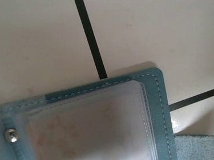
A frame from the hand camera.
<question>Can you tell how far the tabletop at (186, 25) is from the camera? Roughly is fine.</question>
<answer>Around 11 centimeters</answer>
<question>Report the depth value at pixel (39, 99). Roughly is fine.</question>
<answer>Around 11 centimeters</answer>
<question>What distance separates pixel (77, 107) from the camera? Roughly is fine.</question>
<answer>Around 11 centimeters</answer>
<question>I want to know how far pixel (146, 91) is from the camera. Roughly is fine.</question>
<answer>Around 11 centimeters</answer>
<question>Estimate the distance from the camera to pixel (190, 45). Roughly is fine.</question>
<answer>Around 12 centimeters</answer>
<question>Can you measure pixel (138, 20) to pixel (77, 107)? Roughly is fine.</question>
<answer>Around 5 centimeters</answer>
<question>Estimate how far pixel (33, 45) lies from the tabletop at (186, 25) in the physical scene. Roughly is fine.</question>
<answer>Around 8 centimeters</answer>
